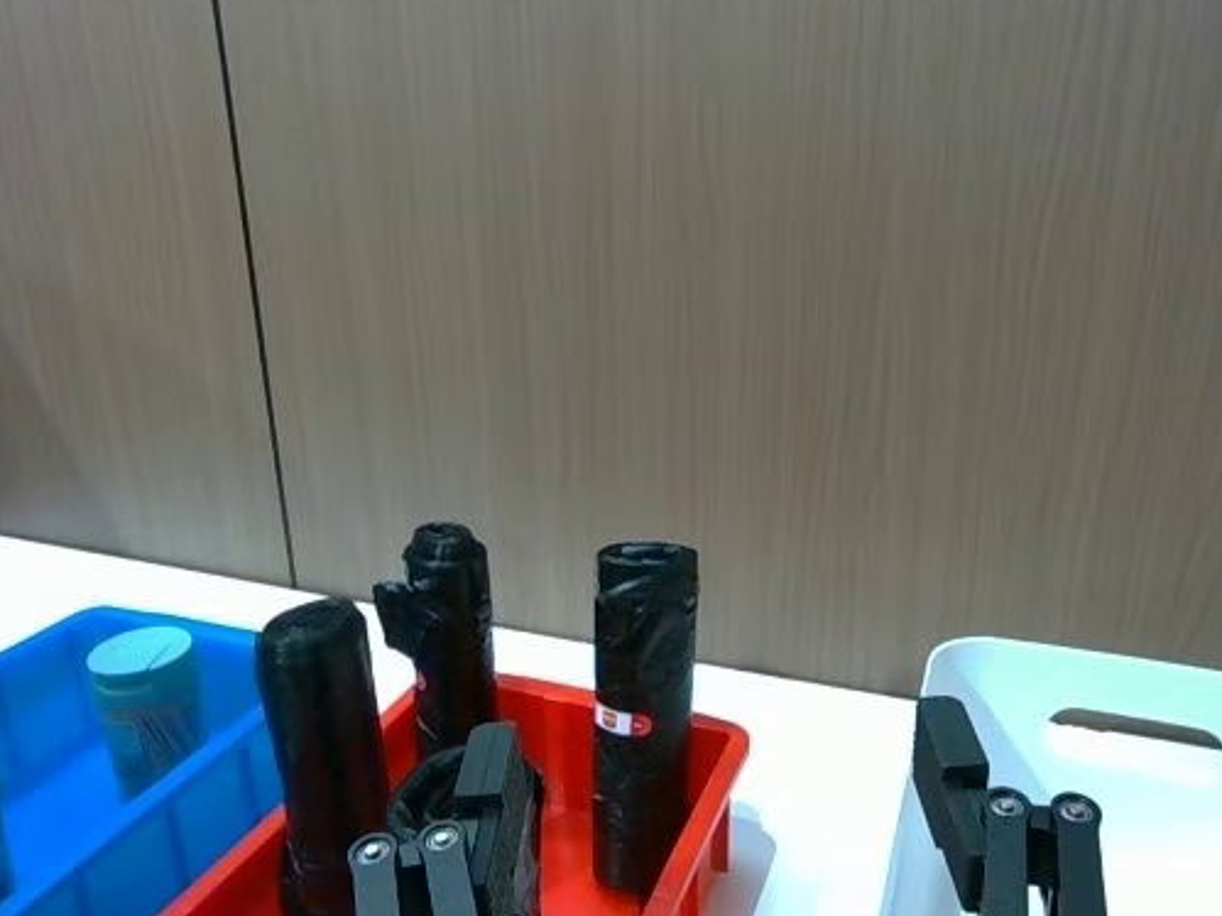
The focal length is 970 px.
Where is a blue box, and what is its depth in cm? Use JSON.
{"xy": [99, 858], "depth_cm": 38.4}
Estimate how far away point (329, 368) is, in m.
0.680
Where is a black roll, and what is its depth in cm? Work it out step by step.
Pixel: (647, 584)
Opposite edges: (641, 895), (647, 542)
Span in the image = sqrt((647 - 641)**2 + (895 - 542)**2) = 353 px
Real span ~ 16.5 cm
Depth = focal length * real span / span in the image = 970 * 16.5 / 353 = 45.3 cm
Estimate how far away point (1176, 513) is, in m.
0.537
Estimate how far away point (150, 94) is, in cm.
64.8
